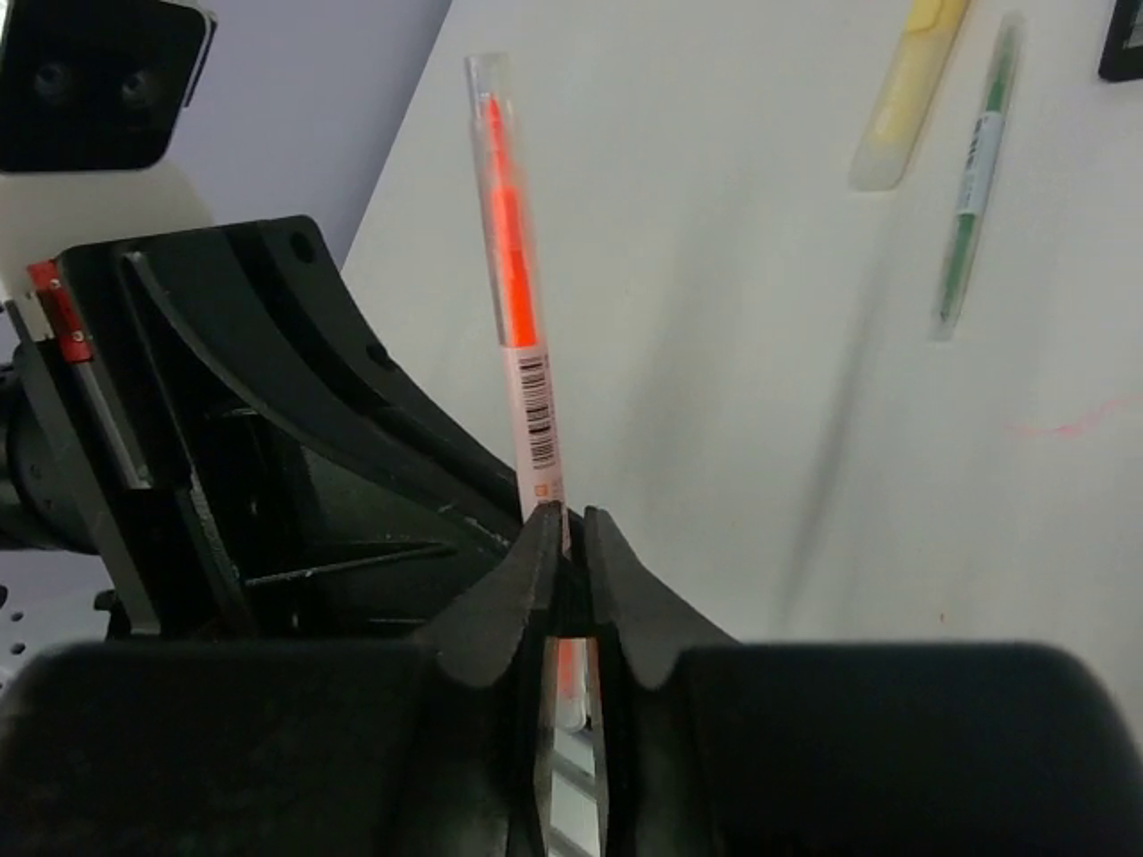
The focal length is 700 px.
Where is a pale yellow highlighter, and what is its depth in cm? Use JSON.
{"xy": [895, 141], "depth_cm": 31.6}
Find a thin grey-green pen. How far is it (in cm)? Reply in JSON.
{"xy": [1002, 72], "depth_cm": 29.8}
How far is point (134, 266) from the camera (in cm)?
13.3
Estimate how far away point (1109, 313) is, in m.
0.243
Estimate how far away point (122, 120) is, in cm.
15.1
